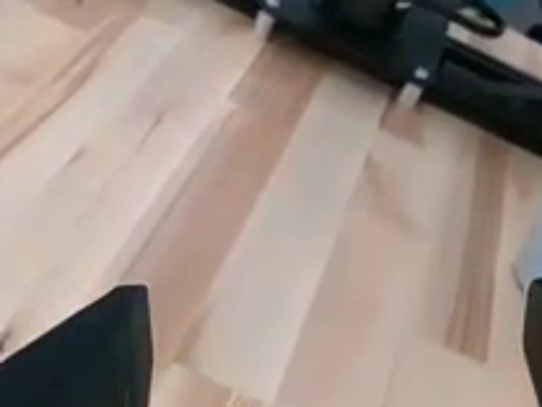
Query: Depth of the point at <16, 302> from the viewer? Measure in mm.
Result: Depth: 329 millimeters.
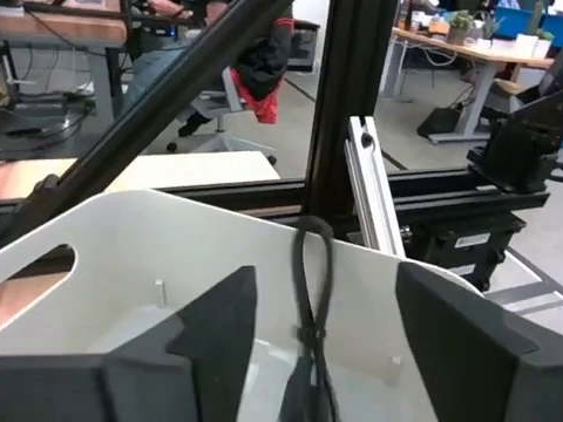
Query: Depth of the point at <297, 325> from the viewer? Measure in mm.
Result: Depth: 205 millimeters.
